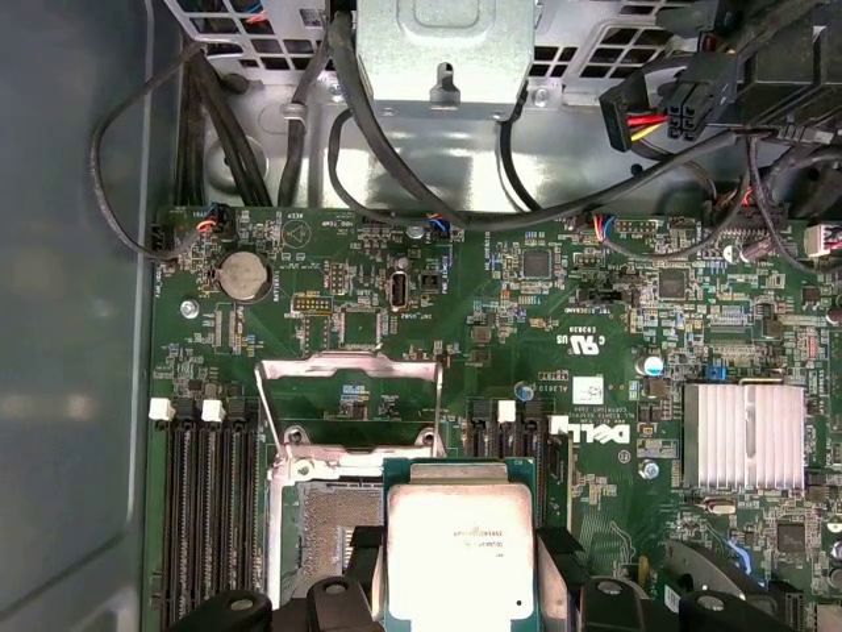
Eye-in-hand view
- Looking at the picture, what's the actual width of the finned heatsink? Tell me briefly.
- I'd estimate 0.047 m.
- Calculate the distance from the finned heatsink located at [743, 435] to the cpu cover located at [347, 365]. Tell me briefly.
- Best guess: 0.164 m.
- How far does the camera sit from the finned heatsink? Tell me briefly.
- The camera is 0.209 m from the finned heatsink.
